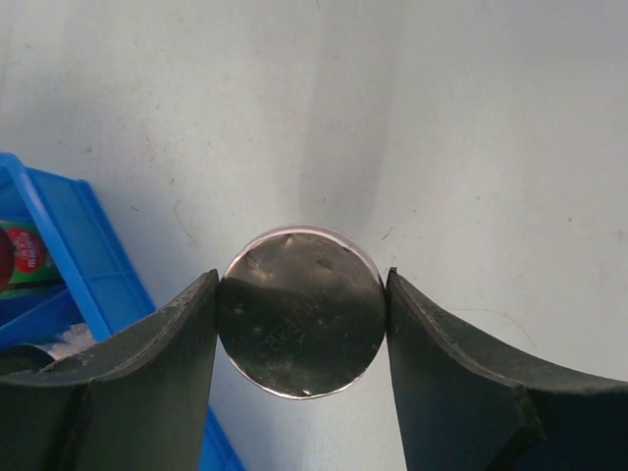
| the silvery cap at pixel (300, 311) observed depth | 0.136 meters. |
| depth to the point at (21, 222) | 0.274 meters. |
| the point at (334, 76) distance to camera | 0.335 meters. |
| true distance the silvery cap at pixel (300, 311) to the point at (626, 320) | 0.306 meters. |
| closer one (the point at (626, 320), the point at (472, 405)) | The point at (472, 405). |
